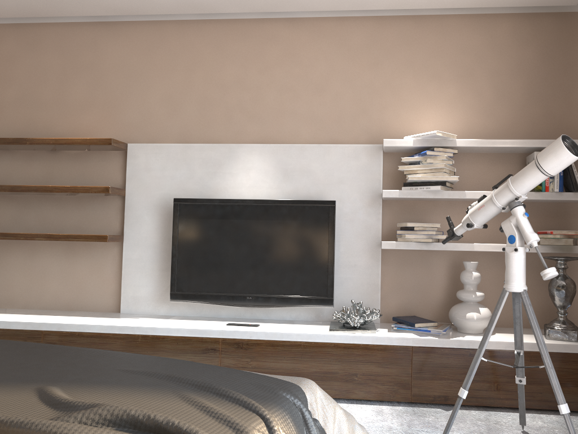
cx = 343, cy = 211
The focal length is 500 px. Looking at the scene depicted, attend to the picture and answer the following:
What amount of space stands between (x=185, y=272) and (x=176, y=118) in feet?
3.64

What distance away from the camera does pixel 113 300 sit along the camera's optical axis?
3.53 meters

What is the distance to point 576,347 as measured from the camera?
110 inches

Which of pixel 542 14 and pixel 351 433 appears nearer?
pixel 351 433

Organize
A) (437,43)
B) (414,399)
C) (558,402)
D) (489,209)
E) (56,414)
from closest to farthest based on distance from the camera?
1. (56,414)
2. (558,402)
3. (489,209)
4. (414,399)
5. (437,43)

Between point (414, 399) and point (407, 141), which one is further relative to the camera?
point (407, 141)

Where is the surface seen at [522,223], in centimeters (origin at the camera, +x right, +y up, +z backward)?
(79, -5, -219)

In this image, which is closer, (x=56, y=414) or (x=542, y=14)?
(x=56, y=414)

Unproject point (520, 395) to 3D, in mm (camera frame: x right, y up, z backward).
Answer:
(872, -905, -2448)

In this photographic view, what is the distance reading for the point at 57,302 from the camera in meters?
3.57

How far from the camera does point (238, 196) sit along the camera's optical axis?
3.44m

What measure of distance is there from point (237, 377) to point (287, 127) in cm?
244

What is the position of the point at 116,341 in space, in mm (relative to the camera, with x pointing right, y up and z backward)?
(-1393, -790, -3045)

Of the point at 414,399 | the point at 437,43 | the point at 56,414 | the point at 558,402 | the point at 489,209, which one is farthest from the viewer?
the point at 437,43

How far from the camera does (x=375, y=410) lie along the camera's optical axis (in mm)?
2763

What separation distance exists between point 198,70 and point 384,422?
2638 mm

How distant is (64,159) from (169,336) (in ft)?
5.32

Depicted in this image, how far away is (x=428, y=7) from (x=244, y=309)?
7.82ft

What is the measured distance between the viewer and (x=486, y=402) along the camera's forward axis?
282cm

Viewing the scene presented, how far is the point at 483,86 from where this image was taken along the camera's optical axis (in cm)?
336

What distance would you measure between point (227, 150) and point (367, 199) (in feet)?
3.40

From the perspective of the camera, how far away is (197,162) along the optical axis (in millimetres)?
3480

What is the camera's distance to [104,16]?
3.65 meters
